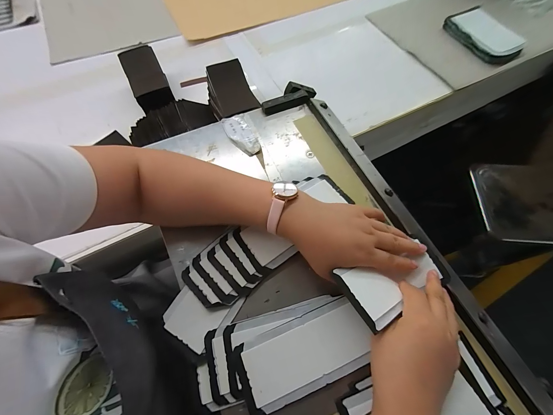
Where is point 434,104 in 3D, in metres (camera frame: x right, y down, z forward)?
(0.390, -0.254, 0.604)

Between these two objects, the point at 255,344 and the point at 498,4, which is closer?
the point at 255,344

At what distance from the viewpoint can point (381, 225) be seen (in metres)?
0.293

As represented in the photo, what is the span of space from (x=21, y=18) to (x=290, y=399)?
1.115m

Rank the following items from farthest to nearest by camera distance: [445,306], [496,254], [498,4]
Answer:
[496,254]
[498,4]
[445,306]

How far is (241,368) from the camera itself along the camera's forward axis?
10.03 inches

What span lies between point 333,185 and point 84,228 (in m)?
0.312

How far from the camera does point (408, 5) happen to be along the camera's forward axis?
75.8 centimetres

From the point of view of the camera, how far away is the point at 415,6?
0.759 m

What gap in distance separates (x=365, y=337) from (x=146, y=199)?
0.296m

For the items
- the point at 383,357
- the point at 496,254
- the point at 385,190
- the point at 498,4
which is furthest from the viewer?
the point at 496,254

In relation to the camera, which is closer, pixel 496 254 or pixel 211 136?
pixel 211 136

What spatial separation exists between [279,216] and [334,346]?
155 mm

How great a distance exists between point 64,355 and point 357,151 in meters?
0.401

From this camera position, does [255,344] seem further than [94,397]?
Yes

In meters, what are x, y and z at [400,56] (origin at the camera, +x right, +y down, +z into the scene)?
(0.338, -0.412, 0.666)

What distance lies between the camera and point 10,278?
0.175m

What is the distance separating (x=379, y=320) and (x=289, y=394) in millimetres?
119

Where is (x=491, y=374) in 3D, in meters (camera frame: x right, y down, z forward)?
(0.235, 0.182, 0.267)

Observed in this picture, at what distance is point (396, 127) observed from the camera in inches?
23.70

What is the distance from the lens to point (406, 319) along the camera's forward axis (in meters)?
0.234

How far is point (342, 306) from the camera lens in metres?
0.285

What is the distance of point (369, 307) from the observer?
246mm
